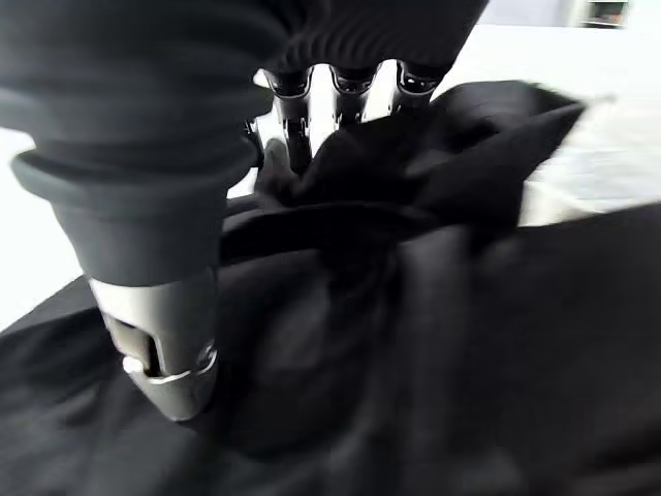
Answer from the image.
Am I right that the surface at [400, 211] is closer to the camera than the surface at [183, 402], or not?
No
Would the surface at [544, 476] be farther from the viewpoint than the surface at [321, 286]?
No
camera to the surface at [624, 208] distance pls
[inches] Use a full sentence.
The camera is separated from the surface at [624, 208] by 4.2in.
